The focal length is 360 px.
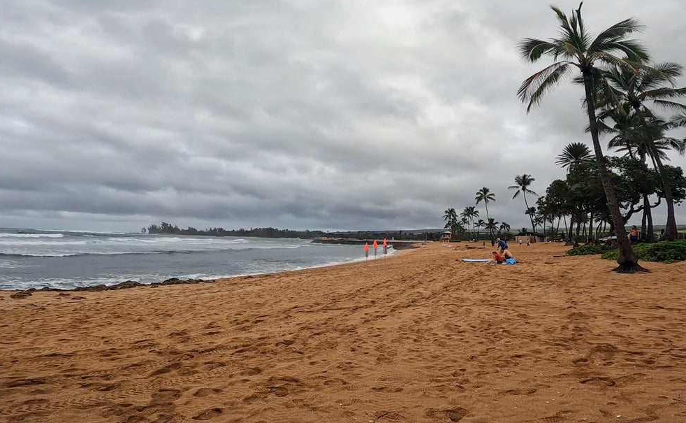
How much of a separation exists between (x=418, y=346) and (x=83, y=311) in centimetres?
822

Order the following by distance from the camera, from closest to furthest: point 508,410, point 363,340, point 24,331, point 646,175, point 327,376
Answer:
point 508,410 → point 327,376 → point 363,340 → point 24,331 → point 646,175

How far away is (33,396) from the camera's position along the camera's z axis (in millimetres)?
3702

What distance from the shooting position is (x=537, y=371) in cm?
392

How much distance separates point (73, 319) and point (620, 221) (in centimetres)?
1570

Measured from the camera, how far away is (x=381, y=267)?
20.0 m

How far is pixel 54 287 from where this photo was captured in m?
14.0

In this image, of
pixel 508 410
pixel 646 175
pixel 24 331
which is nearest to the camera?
pixel 508 410

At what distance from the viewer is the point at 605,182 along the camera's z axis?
1213 centimetres

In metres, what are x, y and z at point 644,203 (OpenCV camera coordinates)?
(19.68, -0.53, 23.79)

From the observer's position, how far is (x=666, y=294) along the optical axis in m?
7.55

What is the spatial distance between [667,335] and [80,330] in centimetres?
949

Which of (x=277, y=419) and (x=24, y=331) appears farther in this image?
(x=24, y=331)

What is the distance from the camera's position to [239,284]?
14105 mm

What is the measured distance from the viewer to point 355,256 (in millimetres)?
43241

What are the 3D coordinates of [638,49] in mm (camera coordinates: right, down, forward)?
(9793, -5374, 12091)

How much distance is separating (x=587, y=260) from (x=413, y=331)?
48.8 ft

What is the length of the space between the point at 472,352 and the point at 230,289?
9824mm

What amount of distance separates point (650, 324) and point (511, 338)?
2178 mm

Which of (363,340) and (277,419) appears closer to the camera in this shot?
(277,419)

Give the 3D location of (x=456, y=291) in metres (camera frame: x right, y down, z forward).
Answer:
(2.98, 2.10, 9.51)

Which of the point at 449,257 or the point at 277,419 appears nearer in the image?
the point at 277,419

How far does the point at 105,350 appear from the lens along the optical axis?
5.42 m
